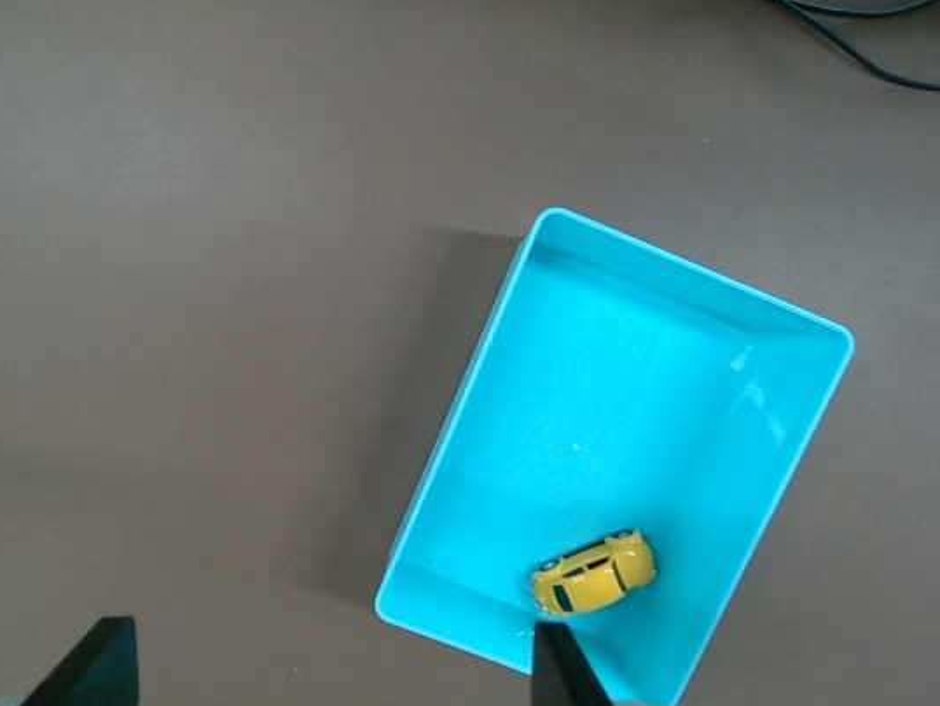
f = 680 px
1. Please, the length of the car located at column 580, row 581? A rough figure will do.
about 11 centimetres
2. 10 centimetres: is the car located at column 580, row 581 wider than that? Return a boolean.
false
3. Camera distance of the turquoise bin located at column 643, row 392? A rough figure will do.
about 57 centimetres
